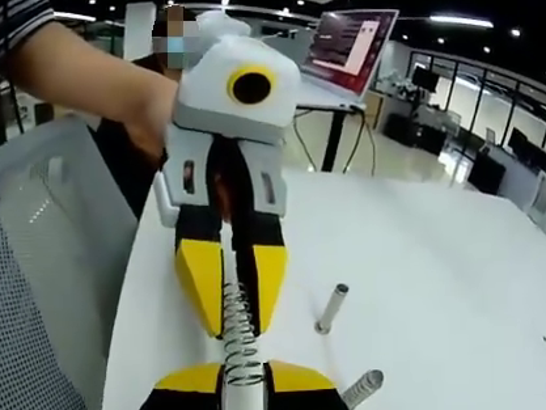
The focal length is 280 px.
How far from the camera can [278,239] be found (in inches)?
6.28

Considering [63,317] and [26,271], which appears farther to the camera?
[63,317]

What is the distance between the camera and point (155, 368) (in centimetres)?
18.1

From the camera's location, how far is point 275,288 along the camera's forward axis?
0.463 ft

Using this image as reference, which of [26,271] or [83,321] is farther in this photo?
[83,321]

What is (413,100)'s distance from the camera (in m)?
4.101

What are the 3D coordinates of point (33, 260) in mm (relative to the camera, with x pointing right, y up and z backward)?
(-202, -39, -168)

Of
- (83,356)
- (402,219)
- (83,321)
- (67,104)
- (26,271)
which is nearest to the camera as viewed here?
(26,271)

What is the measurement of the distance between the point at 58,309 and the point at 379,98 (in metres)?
4.923

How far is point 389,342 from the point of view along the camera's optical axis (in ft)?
0.784

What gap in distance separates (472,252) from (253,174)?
469 millimetres

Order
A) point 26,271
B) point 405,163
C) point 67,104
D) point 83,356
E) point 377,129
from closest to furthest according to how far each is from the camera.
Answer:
point 26,271, point 83,356, point 67,104, point 405,163, point 377,129

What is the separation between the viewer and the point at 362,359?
0.219 m

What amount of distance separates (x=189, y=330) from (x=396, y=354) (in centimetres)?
20.3

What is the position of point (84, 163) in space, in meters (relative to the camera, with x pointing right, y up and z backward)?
(-0.215, 0.057, -0.268)

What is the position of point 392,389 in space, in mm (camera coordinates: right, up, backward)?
(114, -157, -192)

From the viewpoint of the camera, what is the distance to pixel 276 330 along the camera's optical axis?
0.237 meters

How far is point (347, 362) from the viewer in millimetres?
216

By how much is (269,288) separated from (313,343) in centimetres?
12.9

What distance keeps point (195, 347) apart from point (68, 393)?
12.4cm

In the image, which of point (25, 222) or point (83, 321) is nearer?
point (25, 222)

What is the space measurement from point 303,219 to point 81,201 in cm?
30.2

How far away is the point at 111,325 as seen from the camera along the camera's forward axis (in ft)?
0.769
